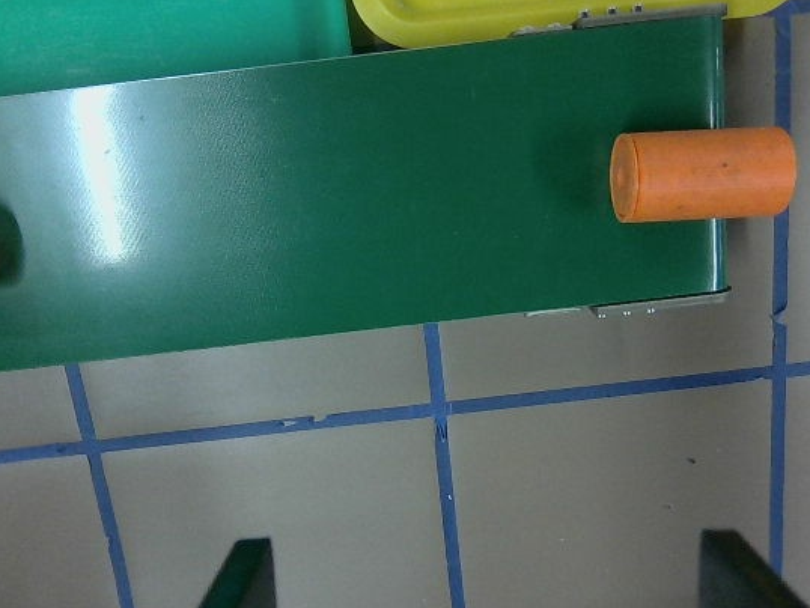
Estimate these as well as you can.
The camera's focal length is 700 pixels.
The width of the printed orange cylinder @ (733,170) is 5 centimeters.
